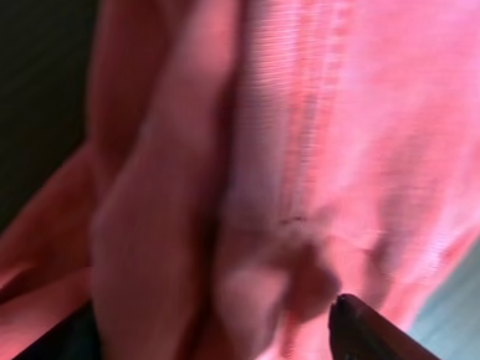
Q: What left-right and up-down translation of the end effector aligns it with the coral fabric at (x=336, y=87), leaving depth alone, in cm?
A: 3.9 to the right, 3.8 up
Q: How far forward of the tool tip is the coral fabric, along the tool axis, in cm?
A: 6.5
